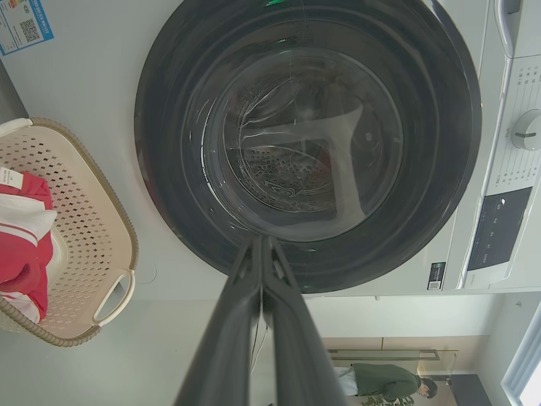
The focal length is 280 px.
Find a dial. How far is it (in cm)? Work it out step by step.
Position in the image: (526, 129)
Opposite edges: (527, 150), (540, 109)
Size in pixels = √((540 - 527)² + (150 - 109)²) = 43 px
True size ≈ 4.9 cm
Depth = focal length × true size / size in pixels = 280 × 4.9 / 43 = 31.9 cm
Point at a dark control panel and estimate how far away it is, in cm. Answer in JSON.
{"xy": [497, 228], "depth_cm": 39.3}
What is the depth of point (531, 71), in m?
0.303
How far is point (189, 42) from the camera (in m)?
0.342
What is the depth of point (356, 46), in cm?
35.4
